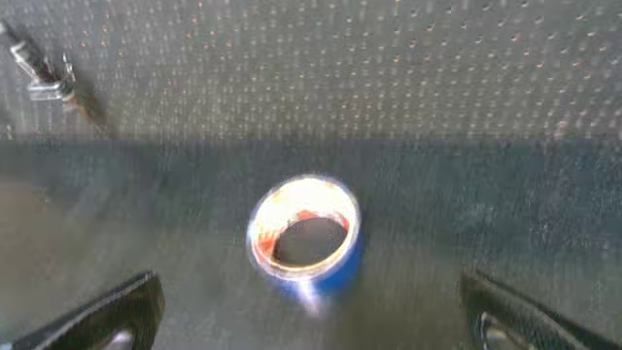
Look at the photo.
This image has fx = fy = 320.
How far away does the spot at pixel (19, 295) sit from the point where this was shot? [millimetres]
327 mm
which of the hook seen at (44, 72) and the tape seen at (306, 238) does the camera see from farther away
the hook
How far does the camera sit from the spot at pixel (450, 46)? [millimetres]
262 mm
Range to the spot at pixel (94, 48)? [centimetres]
33.7 cm
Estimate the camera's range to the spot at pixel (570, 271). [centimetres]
24.1 cm
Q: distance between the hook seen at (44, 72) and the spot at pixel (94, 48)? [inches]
3.9 in
